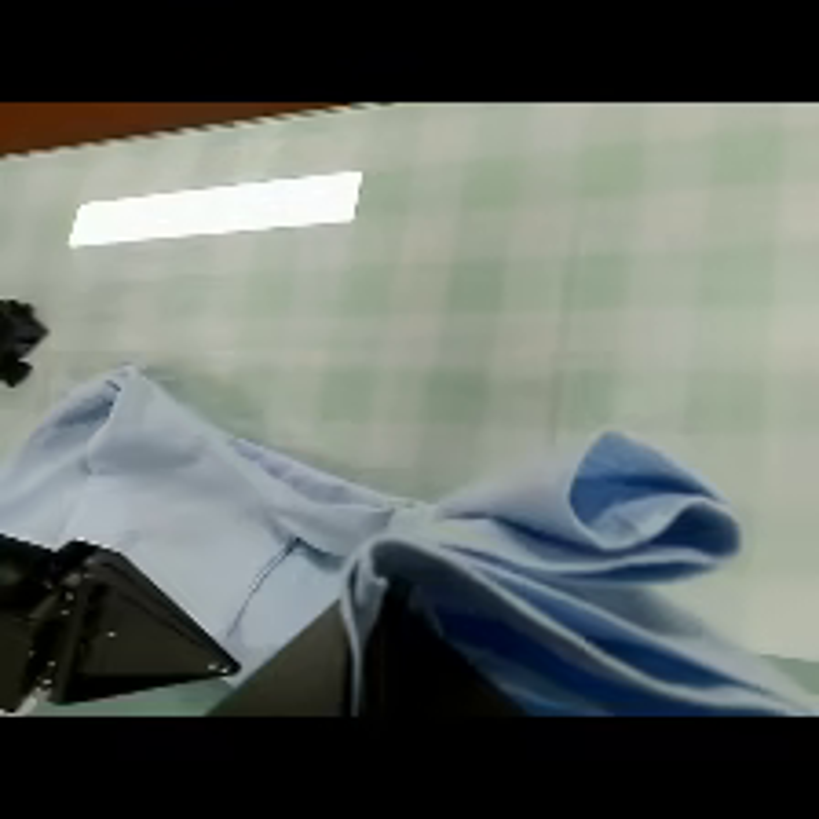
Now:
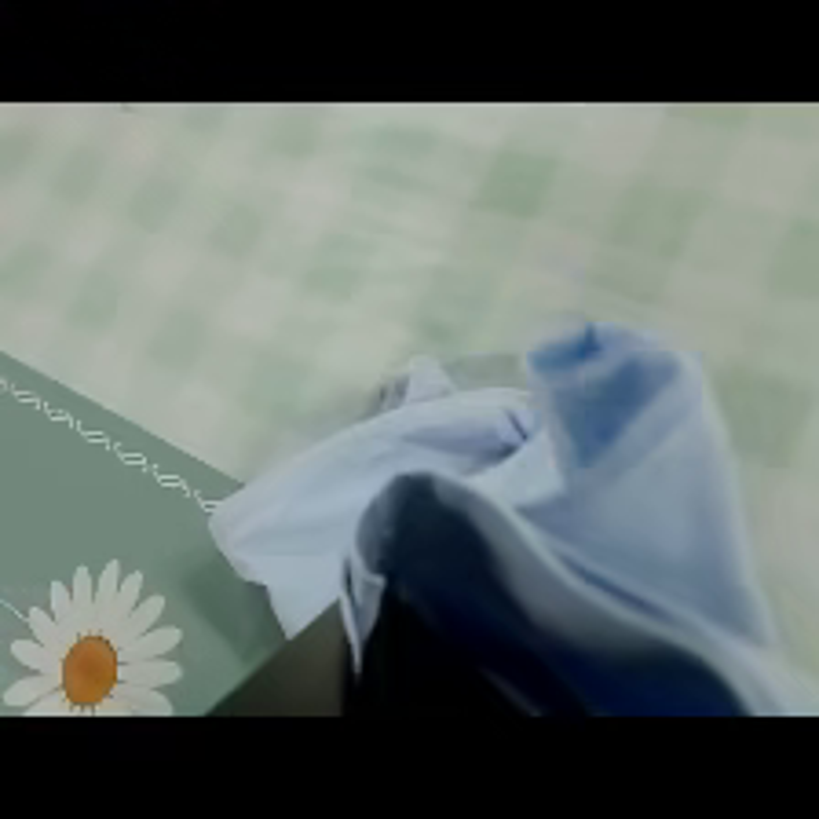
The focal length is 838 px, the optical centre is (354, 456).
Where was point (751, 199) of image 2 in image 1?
[310, 267]
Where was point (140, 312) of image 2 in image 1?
out of view
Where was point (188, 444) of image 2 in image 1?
out of view
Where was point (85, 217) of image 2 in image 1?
out of view
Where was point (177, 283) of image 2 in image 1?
out of view
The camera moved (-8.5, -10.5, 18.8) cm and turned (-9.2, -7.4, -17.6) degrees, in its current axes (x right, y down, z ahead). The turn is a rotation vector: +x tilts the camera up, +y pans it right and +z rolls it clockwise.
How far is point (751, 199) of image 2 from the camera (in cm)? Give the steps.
Same point in image 1: (310, 267)
Lens distortion: small
Corrected for the turn = (310, 267) rotated by (9.2, 7.4, 17.6) degrees = (502, 131)
Parallax in x = 502 - 751 = -249 px
Pixels from centre = 502 - 354 = 148 px
Depth = (focal length * move right - pixels from centre * move ahead) / parallax = (838 * (-8.5) - 148 * 18.8) / (-249) = (-7123 - 2782.4) / (-249) = -9905.4 / (-249) = 39.8 cm
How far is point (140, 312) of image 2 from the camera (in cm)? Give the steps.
Same point in image 1: out of view, so can't triangulate
Estimated depth: about 53.6 cm
